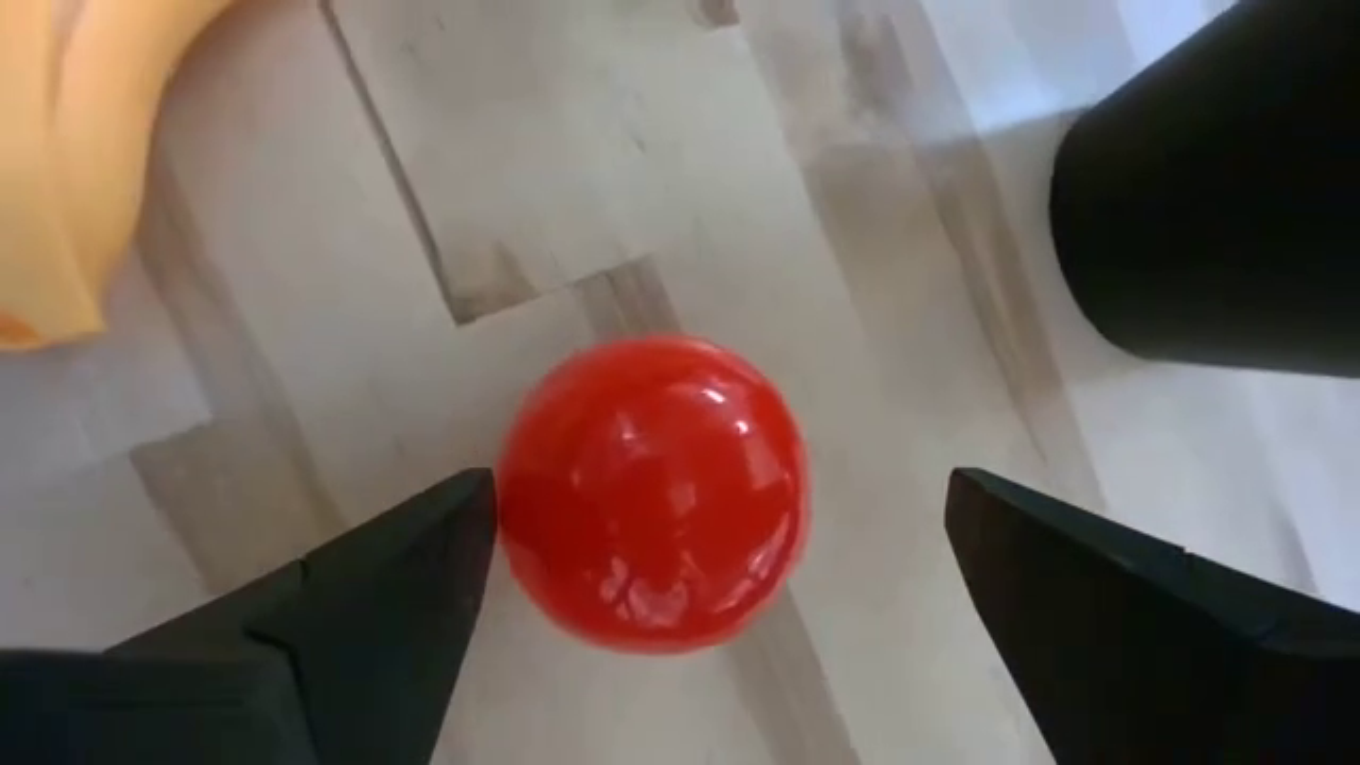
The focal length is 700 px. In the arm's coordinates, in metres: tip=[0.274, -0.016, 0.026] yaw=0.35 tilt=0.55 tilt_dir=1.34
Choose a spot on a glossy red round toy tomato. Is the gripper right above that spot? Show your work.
Glossy red round toy tomato: at (653, 494)
Where the gripper would land: (734, 496)
Error right in the picture ≈ -0.014 m
Error up in the picture ≈ 0.001 m
Picture right, in the arm's axes = (cos(yaw), sin(yaw)) = (cos(0.35), sin(0.35)) = (0.939, 0.343)
Picture up, in the arm's axes = (-sin(yaw), cos(yaw)) = (-0.343, 0.939)
Move = error right · picture right + error up · picture up = -0.014 · (0.939, 0.343) + 0.001 · (-0.343, 0.939) = (-0.013, -0.004) m
Goal = tip + move = (0.274, -0.016) + (-0.013, -0.004) = (0.261, -0.020) m
Length of the move = √((-0.013)² + (-0.004)²) = 0.014 m
Lined up (within 0.02 m)? 0.014 < 0.02, so yes
